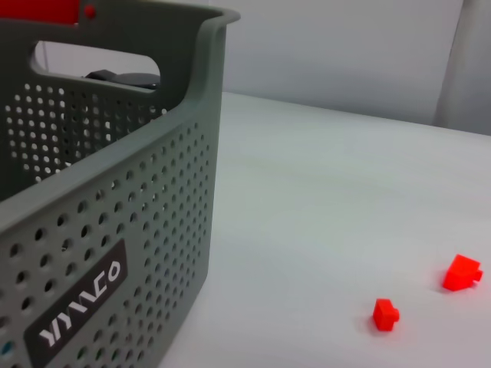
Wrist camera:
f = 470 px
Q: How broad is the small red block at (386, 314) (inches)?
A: My estimate is 0.7 in.
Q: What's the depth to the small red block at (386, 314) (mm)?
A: 316 mm.
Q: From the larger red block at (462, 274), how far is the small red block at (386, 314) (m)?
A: Best guess: 0.089 m.
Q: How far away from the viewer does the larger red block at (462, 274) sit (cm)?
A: Maybe 36.4 cm.
